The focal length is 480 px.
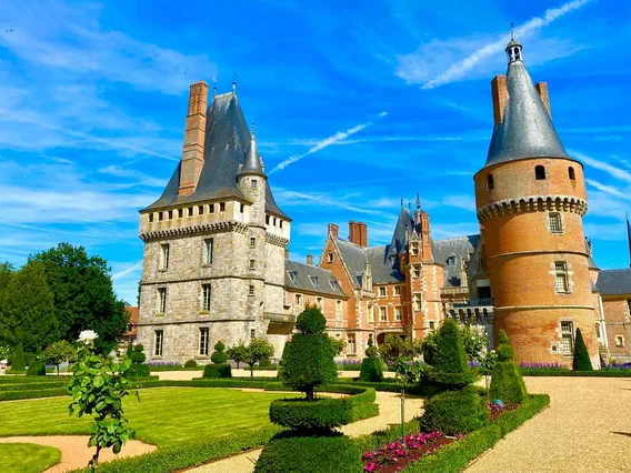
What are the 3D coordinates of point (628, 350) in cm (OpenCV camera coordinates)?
(2534, 923, 3844)

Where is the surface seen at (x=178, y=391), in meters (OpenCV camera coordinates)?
(-6.05, 6.83, 20.95)

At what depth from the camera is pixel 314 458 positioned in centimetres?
614

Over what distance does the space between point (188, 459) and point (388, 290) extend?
3978cm

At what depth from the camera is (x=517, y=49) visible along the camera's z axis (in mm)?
30707

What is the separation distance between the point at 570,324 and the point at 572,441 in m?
18.6

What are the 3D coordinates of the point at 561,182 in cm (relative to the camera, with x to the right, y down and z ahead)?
(1384, -303, 2670)

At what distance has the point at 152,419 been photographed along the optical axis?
43.9 feet

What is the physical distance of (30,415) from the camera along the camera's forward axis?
14488mm

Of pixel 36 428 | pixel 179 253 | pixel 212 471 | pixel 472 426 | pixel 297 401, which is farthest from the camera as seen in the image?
pixel 179 253

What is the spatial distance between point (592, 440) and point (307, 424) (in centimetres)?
683

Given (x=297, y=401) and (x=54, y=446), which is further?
(x=54, y=446)

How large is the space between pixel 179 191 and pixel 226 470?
3161cm

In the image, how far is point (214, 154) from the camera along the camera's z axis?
123 ft

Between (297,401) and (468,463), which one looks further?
(468,463)

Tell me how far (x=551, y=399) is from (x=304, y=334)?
506 inches

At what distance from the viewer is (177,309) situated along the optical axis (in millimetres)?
34991

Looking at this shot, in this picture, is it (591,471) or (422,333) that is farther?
(422,333)

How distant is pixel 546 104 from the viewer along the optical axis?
3123cm

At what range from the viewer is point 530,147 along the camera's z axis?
27379 millimetres

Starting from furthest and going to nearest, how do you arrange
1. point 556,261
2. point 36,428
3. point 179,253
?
point 179,253, point 556,261, point 36,428

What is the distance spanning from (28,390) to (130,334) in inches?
1947

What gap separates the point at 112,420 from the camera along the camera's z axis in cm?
552
